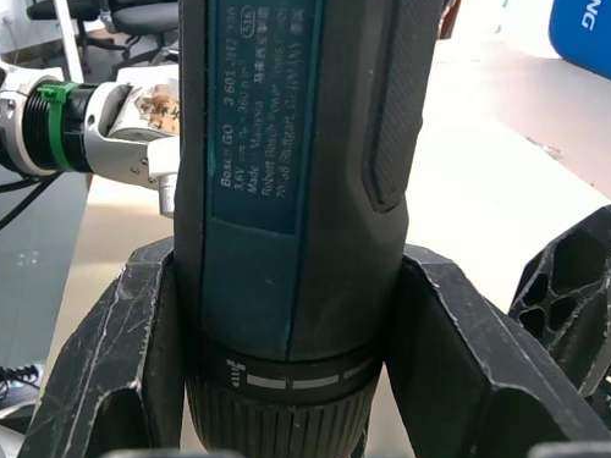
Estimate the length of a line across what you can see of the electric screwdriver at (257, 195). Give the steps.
Actual size: about 3.3 cm
Opposite edges: (176, 194), (403, 198)
Size in the image = sqrt((403 - 176)^2 + (198 - 194)^2) = 227 px
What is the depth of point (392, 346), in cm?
8.3
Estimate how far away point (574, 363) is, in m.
0.110
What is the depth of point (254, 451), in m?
0.082
